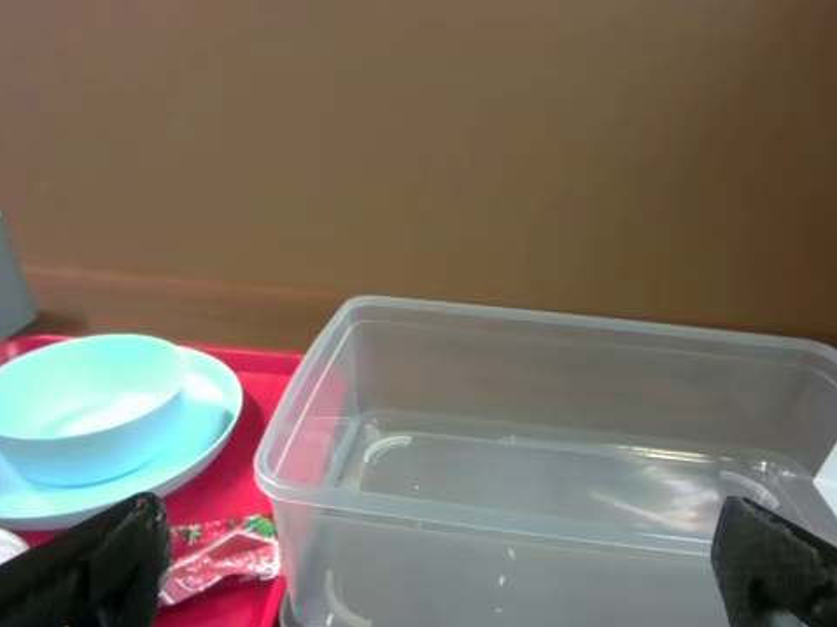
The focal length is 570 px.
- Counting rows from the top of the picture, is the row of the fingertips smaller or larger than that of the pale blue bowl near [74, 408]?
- Larger.
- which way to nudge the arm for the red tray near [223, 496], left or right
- Left.
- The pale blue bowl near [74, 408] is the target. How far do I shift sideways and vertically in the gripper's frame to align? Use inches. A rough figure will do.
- 10 inches to the left, 6 inches down.
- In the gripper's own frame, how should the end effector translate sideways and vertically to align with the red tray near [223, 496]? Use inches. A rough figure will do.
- 5 inches to the left, 7 inches down.
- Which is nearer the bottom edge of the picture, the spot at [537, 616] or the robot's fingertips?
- The spot at [537, 616].
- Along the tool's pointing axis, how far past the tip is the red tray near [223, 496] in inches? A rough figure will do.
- 7 inches.
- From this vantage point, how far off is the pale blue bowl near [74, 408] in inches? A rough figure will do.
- 16 inches.
